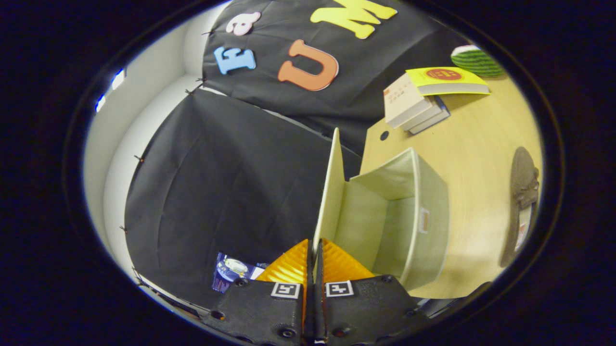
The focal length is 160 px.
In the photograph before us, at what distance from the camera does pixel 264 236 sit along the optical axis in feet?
2.938

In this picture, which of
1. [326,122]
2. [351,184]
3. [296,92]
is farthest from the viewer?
[326,122]

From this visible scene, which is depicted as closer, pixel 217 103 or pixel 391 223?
pixel 391 223

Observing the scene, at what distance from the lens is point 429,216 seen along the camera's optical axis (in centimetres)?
18.7

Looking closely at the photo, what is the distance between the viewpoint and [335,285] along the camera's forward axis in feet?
0.209

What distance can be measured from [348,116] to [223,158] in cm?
82.0

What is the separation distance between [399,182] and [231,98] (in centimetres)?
122.7

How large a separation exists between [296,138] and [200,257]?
1.124 metres

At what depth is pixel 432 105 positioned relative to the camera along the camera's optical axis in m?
0.307

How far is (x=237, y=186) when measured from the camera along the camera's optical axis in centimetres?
88.3

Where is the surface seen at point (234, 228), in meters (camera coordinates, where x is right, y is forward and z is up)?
(-0.488, 0.838, -0.345)

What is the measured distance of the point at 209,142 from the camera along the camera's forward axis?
2.826 feet

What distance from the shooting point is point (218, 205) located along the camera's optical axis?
2.724 feet

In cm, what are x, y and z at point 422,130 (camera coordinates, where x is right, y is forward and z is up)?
(37.8, 43.2, 19.5)

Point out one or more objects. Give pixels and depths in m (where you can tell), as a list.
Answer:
- pale green fabric storage box [423,202]: 0.187 m
- blue printed card [231,271]: 0.620 m
- wooden table [476,144]
- green striped melon-like ball [476,60]
- brown shoe [523,191]

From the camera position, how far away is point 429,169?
235 mm

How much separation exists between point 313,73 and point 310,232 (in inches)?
41.90

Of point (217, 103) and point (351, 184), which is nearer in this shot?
point (351, 184)
